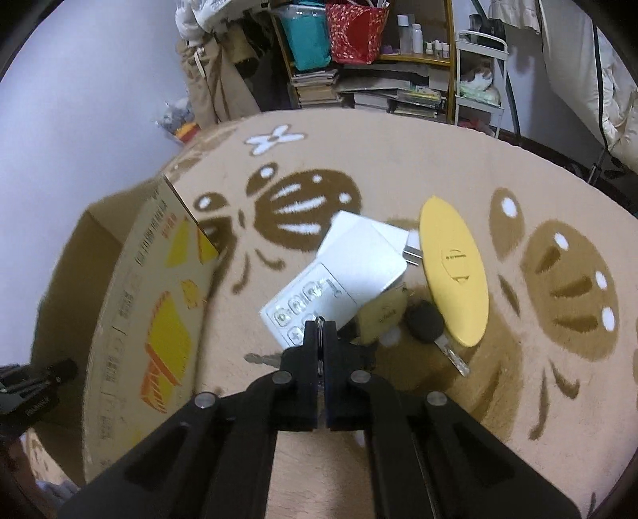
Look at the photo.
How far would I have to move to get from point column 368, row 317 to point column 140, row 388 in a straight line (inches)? 6.2 inches
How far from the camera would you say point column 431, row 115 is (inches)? Estimated at 31.4 inches.
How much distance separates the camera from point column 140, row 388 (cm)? Approximately 11.4 centimetres.
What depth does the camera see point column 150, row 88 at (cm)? That's 72.9 centimetres.
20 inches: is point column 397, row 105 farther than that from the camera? yep
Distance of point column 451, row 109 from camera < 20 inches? nope
